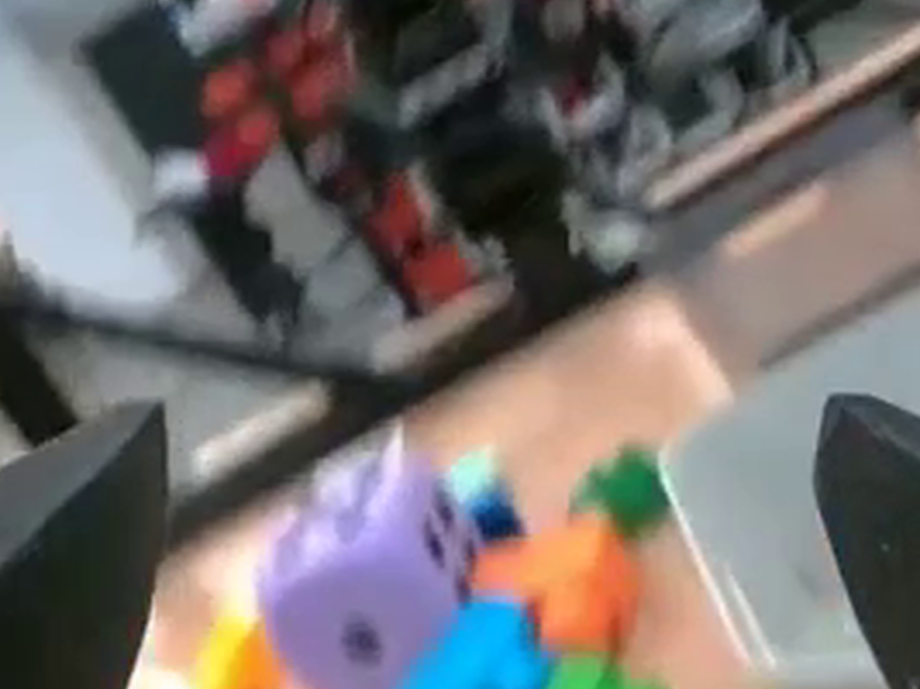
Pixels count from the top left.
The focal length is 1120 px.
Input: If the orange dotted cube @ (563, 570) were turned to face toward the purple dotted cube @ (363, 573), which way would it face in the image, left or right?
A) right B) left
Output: B) left
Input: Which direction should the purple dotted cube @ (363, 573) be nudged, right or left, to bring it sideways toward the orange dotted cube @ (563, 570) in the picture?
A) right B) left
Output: A) right
